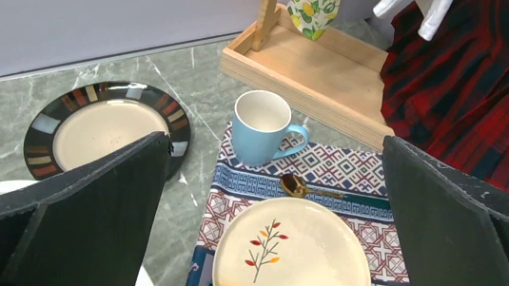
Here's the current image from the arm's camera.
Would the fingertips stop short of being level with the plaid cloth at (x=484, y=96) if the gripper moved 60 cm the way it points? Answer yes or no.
No.
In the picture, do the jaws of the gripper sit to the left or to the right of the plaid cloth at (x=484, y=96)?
Left.
